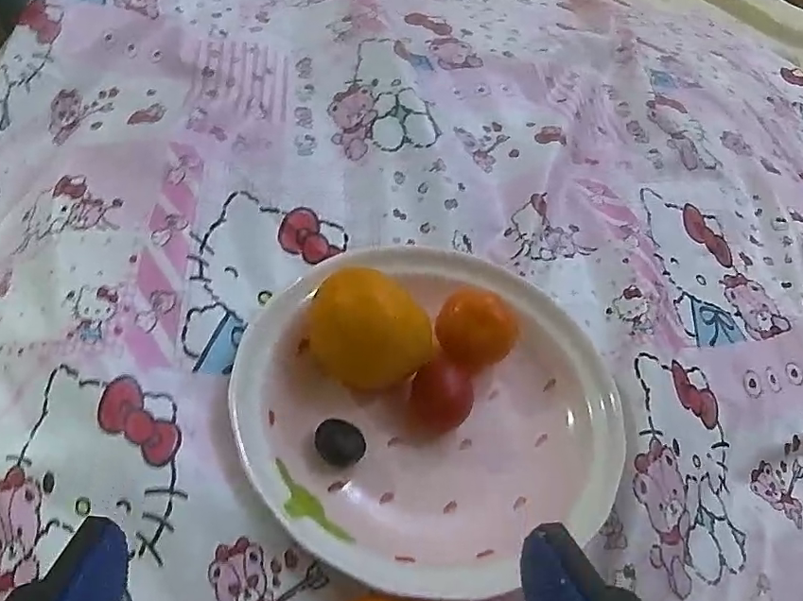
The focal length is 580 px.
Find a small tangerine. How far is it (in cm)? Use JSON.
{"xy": [476, 330], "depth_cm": 29.2}
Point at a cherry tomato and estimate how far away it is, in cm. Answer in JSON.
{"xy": [442, 395], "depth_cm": 28.1}
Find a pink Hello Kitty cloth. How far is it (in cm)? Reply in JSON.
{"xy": [510, 145], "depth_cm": 41.5}
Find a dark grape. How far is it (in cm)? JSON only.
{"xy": [339, 443], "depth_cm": 27.0}
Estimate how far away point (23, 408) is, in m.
0.26
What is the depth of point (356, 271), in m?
0.28
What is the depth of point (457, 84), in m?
0.46
